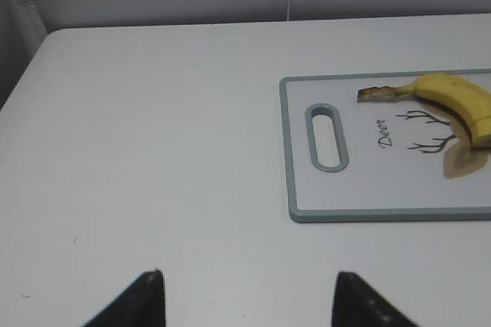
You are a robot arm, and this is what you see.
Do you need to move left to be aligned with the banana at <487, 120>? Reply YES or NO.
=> NO.
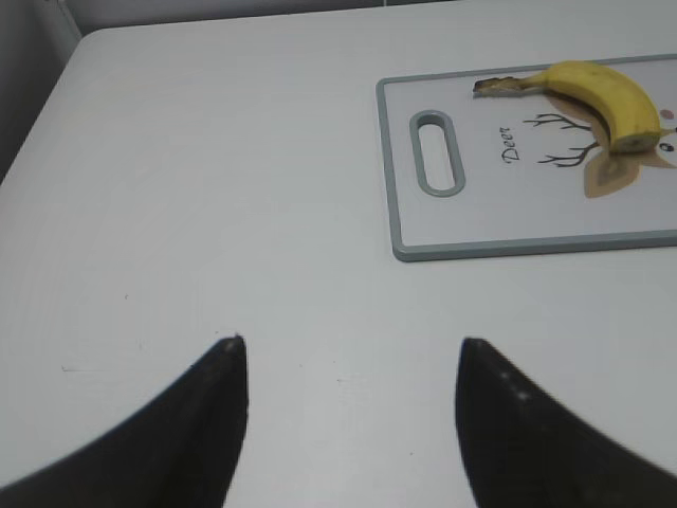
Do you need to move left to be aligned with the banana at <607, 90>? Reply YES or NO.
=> NO.
